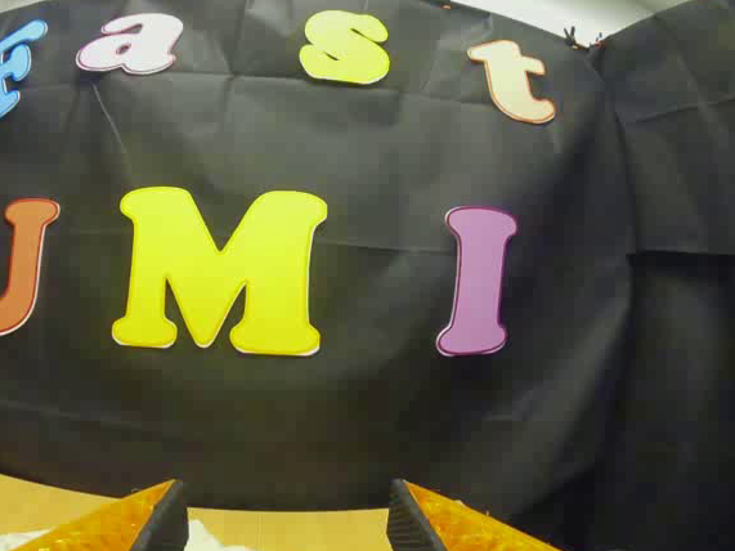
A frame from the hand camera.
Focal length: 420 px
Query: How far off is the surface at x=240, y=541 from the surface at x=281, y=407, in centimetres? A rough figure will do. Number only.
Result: 29
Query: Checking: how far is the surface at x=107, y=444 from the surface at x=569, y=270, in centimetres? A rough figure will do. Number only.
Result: 105
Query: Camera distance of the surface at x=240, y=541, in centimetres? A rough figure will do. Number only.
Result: 53
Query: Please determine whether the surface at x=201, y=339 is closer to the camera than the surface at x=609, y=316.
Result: yes
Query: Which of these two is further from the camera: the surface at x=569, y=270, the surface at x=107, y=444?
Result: surface at x=569, y=270
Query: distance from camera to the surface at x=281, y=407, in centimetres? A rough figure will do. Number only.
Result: 70
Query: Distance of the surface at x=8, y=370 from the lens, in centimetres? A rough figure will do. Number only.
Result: 54
